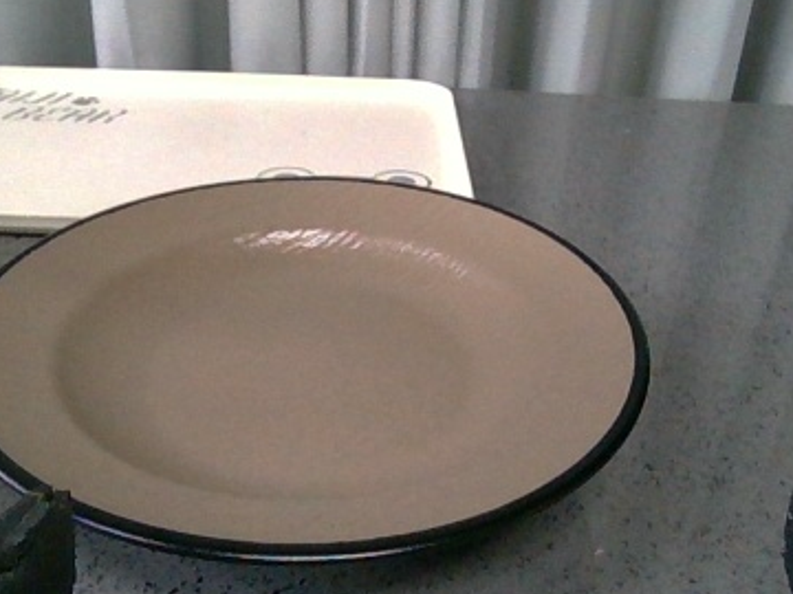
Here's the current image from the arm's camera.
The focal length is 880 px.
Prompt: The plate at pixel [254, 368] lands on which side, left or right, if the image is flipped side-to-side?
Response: right

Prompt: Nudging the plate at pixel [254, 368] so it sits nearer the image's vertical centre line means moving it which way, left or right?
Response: right

